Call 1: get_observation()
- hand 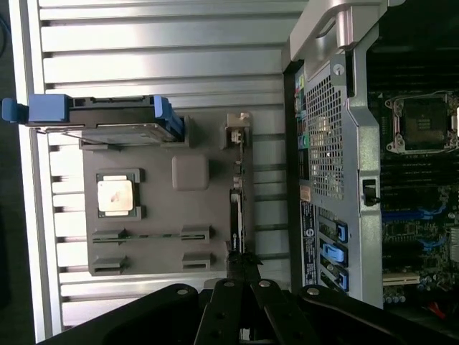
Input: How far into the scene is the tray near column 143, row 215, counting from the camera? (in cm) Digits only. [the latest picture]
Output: 36.2
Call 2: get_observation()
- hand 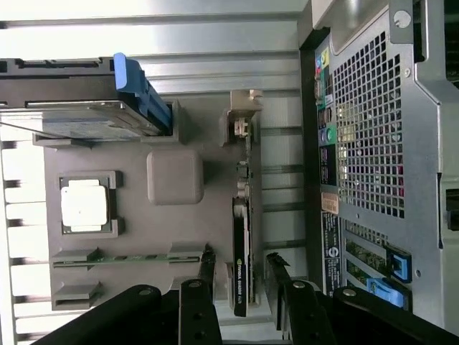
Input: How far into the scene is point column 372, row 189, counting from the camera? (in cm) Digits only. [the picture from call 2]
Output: 19.0
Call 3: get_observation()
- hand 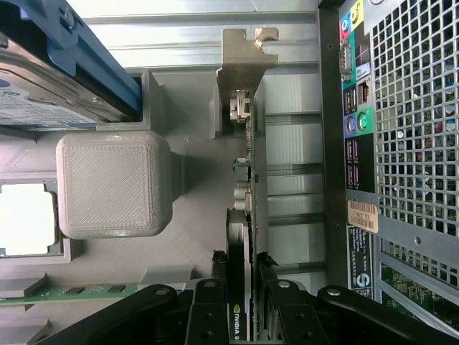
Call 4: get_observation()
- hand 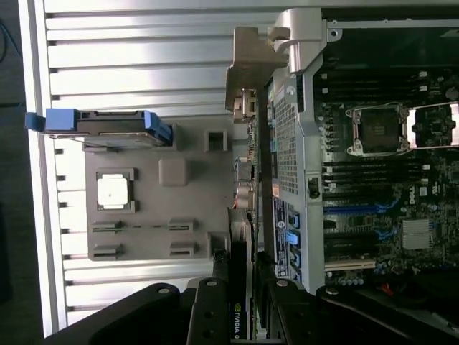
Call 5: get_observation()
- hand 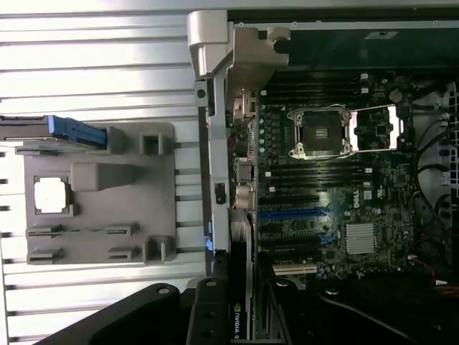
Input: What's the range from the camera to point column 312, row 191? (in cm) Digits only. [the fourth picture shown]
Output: 26.7
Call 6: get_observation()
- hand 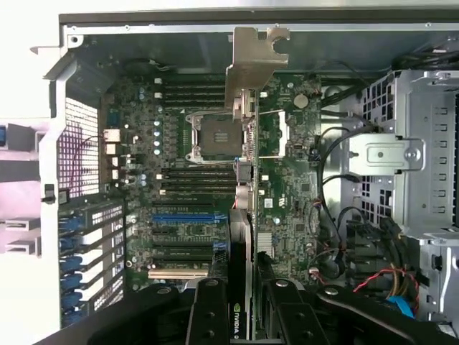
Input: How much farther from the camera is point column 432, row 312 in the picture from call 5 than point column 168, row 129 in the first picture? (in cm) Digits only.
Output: 7.3
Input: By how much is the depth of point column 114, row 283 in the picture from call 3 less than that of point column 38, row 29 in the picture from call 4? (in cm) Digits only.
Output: 20.2
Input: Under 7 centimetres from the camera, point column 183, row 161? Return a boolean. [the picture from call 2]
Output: false
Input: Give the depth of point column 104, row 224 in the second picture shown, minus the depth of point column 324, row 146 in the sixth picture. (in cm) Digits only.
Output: -13.8
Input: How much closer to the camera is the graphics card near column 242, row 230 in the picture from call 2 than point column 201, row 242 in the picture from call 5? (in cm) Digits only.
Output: 21.7
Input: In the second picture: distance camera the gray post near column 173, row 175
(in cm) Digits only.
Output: 14.7
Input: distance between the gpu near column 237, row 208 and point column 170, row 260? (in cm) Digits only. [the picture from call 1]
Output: 13.2
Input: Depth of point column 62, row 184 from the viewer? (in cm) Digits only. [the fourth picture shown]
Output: 42.1
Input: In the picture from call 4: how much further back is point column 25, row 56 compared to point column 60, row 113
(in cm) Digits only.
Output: 15.3
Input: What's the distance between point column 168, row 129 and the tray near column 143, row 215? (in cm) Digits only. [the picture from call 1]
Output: 15.7
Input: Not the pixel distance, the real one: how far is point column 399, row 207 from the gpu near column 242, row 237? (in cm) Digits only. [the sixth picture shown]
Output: 26.9
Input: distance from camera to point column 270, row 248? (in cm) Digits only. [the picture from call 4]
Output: 42.2
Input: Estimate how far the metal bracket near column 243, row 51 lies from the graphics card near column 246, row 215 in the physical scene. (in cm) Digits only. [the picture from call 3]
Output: 8.4
